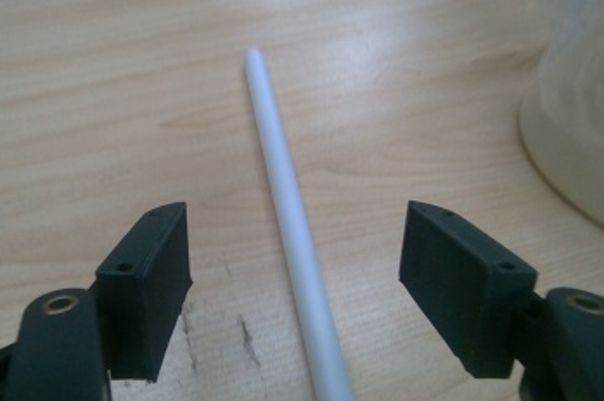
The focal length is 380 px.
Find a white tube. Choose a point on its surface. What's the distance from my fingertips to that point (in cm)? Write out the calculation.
Where the fingertips would meet: at (290, 232), depth ≈ 11.4 cm
White tube: at (333, 388), depth ≈ 13.2 cm
Ahead = object depth − fingertip depth = 13.2 − 11.4 = 1.8 cm
Right of the fingertips ≈ 1.7 cm
Down from the fingertips ≈ 5.6 cm
Total distance = √(ahead² + right² + down²) = √(1.8² + 1.7² + 5.6²) = 6.1 cm
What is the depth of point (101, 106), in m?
0.21
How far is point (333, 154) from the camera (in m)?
0.19
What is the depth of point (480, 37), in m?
0.25
